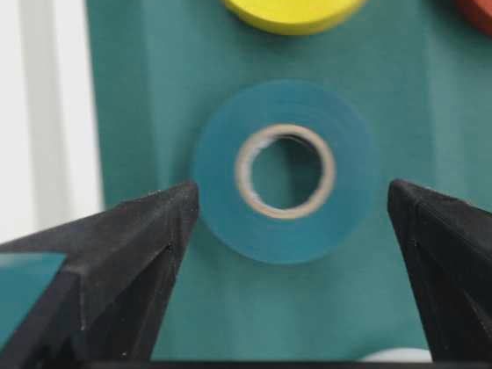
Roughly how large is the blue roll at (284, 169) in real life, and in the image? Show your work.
True span ≈ 7.1 cm
Edge pixels: (222, 241), (343, 102)
Span in the image = sqrt((343 - 222)^2 + (241 - 102)^2) = 184 px
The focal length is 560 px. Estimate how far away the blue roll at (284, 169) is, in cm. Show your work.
Depth = focal length * true span / span in the image = 560 * 7.1 / 184 = 21.6 cm
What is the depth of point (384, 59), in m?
0.23
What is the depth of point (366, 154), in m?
0.21
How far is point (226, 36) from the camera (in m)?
0.23
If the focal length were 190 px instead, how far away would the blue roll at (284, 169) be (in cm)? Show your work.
Depth = focal length * true span / span in the image = 190 * 7.1 / 184 = 7.3 cm
